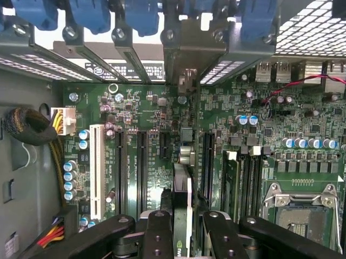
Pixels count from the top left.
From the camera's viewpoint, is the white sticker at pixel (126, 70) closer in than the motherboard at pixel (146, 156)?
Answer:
Yep
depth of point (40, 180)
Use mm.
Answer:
176 mm
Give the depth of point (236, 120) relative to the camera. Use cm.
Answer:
19.9 cm
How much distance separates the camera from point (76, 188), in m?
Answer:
0.200 m
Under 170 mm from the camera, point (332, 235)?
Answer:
Nope
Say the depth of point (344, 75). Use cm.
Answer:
17.1 cm
